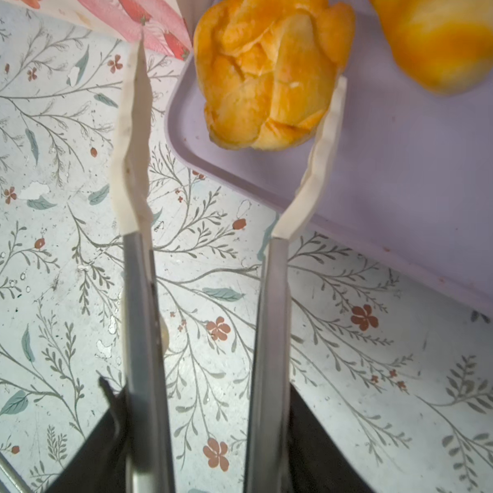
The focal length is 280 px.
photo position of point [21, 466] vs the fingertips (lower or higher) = lower
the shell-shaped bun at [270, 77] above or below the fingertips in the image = above
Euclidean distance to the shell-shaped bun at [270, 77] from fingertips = 14 centimetres
